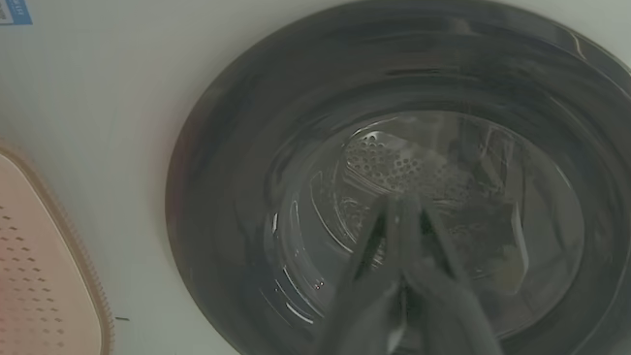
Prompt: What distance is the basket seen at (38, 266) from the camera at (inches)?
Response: Estimated at 20.6 in.

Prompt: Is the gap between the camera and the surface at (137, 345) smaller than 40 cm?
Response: No.

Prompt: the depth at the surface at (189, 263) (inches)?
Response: Estimated at 19.8 in.

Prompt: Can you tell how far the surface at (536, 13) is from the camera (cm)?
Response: 33.5 cm or so.

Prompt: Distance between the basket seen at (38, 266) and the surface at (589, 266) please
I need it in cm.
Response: Estimated: 53.6 cm.

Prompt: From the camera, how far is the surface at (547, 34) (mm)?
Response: Looks like 322 mm.

